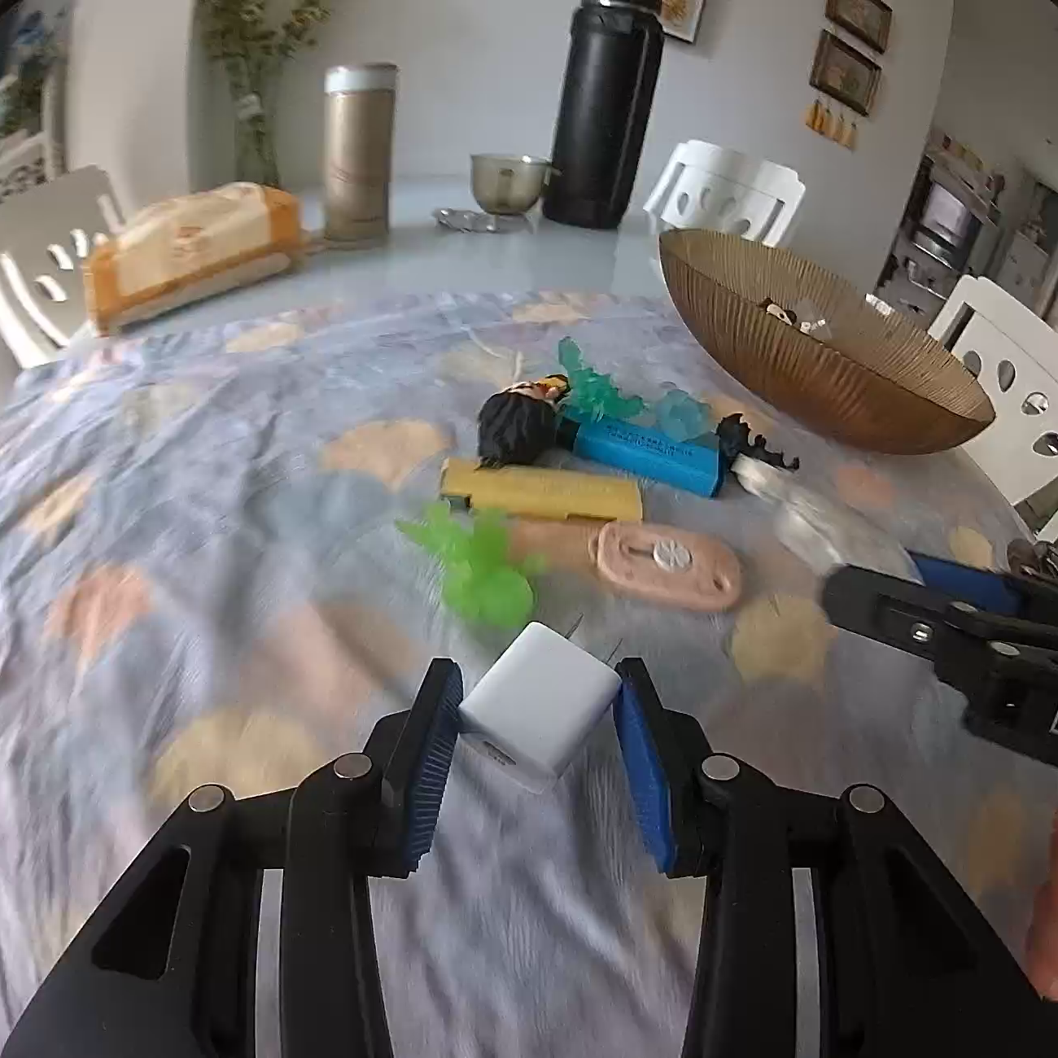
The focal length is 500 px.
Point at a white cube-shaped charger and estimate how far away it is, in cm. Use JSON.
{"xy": [540, 699], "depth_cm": 10.6}
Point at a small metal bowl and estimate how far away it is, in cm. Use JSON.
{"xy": [509, 185], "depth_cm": 50.4}
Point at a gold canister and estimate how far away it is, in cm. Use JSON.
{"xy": [369, 200], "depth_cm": 38.1}
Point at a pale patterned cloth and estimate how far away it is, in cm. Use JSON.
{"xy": [170, 589], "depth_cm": 14.5}
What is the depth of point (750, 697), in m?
0.152
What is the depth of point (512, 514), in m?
0.189
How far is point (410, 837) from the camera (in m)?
0.066
